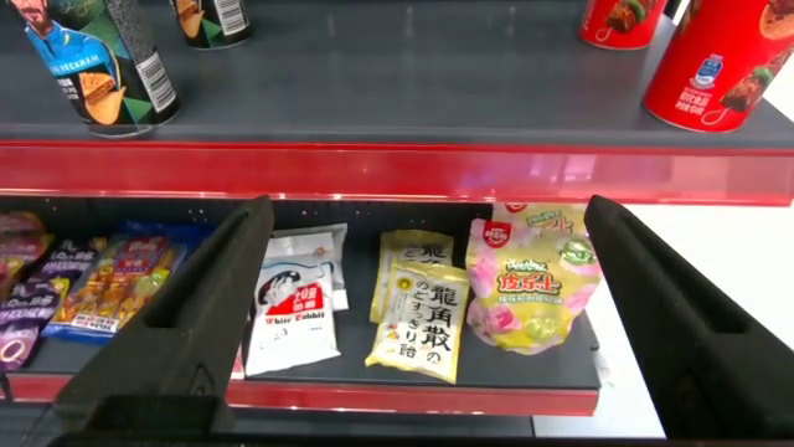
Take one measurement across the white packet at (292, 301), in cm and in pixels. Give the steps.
Actual size ≈ 22.4 cm
Endpoints: (291, 234), (293, 367)
Apparent size = √((293 − 291)² + (367 − 234)²) = 133 px
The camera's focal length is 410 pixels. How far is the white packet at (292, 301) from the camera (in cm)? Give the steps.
Distance = focal length × actual size ÷ apparent size = 410 × 22.4 ÷ 133 = 69.1 cm
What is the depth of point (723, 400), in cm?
7.1
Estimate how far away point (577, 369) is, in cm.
64.6
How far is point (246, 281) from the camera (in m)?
0.106
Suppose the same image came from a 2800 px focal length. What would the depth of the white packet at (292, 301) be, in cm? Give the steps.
Distance = focal length × actual size ÷ apparent size = 2800 × 22.4 ÷ 133 = 471.6 cm
